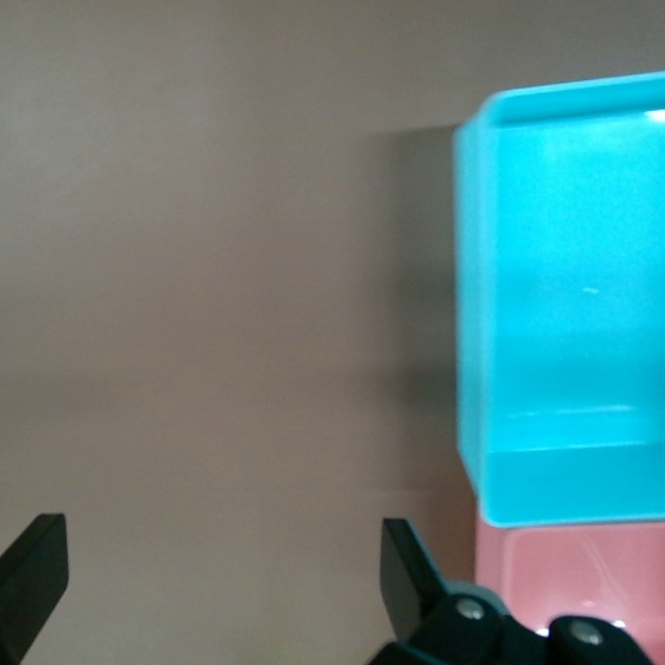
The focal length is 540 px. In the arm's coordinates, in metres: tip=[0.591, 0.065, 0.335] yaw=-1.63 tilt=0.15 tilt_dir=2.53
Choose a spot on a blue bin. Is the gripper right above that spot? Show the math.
Blue bin: pixel (579, 183)
Going straight down, the gripper lands at: (276, 312)
Error right in the picture ≈ 0.255 m
Error up in the picture ≈ 0.111 m
Picture right, in the arm's axes = (cos(yaw), sin(yaw)) = (cos(-1.63), sin(-1.63)) = (-0.059, -0.998)
Picture up, in the arm's axes = (-sin(yaw), cos(yaw)) = (0.998, -0.059)
Move = error right × picture right + error up × picture up = 0.255 × (-0.059, -0.998) + 0.111 × (0.998, -0.059) = (0.096, -0.261) m
New position = tip + move = (0.591, 0.065) + (0.096, -0.261) = (0.687, -0.196) m
Length of the move = √(0.096² + (-0.261)²) = 0.278 m
Lined up (within 0.02 m)? 0.278 ≥ 0.02, so no
